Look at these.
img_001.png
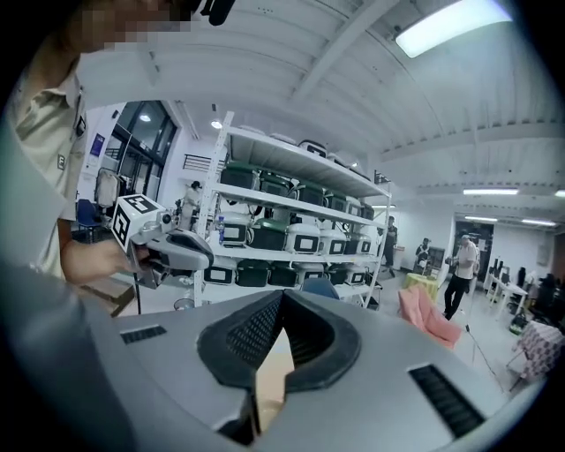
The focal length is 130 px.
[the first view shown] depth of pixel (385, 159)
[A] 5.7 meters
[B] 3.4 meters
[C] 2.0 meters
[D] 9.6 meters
[C] 2.0 meters
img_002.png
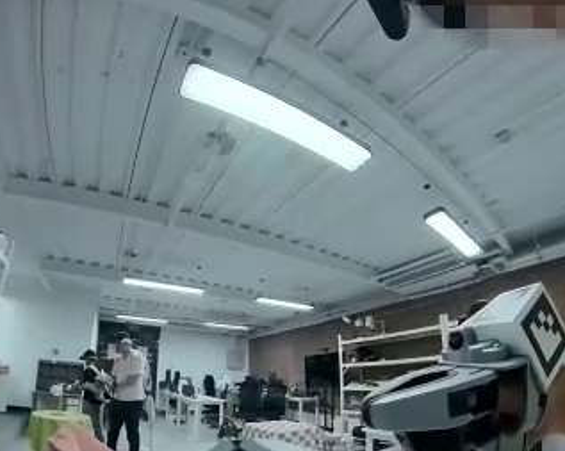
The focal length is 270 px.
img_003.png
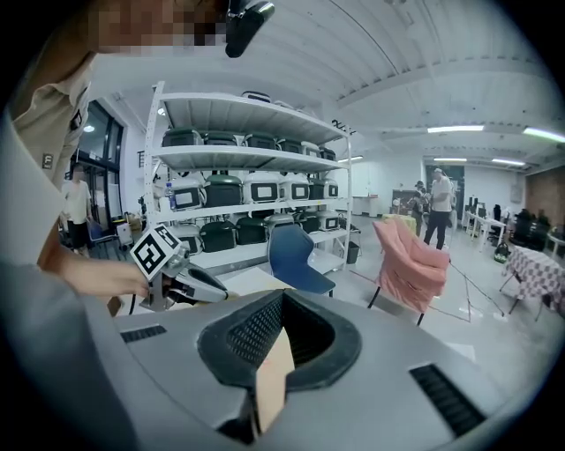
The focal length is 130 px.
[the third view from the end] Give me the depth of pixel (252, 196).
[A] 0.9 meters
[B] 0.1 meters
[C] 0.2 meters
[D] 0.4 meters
[A] 0.9 meters
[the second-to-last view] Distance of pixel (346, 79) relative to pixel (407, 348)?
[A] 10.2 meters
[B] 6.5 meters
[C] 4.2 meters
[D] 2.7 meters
[C] 4.2 meters
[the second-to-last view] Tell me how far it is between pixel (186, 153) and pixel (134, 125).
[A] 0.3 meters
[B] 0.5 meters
[B] 0.5 meters
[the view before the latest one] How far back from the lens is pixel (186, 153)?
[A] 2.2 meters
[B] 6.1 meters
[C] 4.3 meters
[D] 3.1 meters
[A] 2.2 meters
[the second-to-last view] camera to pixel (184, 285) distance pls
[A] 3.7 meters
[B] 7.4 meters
[A] 3.7 meters
